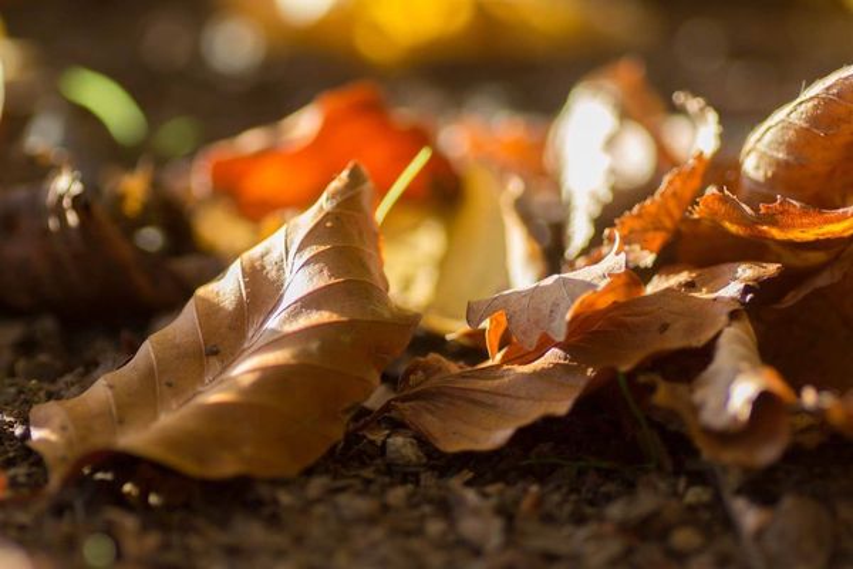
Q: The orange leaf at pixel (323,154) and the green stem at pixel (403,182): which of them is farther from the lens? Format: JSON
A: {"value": "orange leaf"}
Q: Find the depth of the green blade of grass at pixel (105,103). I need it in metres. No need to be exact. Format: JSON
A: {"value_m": 0.51}
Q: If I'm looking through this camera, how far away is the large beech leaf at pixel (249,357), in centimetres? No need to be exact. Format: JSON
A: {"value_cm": 29}
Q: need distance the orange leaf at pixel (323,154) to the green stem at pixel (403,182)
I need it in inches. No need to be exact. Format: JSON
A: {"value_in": 4}
